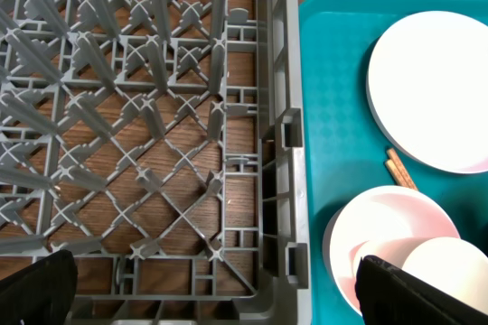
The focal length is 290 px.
After turning this image 90 degrees to the left, is the pink bowl seen at (380, 229) in the top or bottom half? Answer in JSON.
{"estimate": "top"}
If the robot turns its camera a little to the right, does the pink bowl seen at (380, 229) move toward the middle of the view? Answer in JSON.
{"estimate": "yes"}
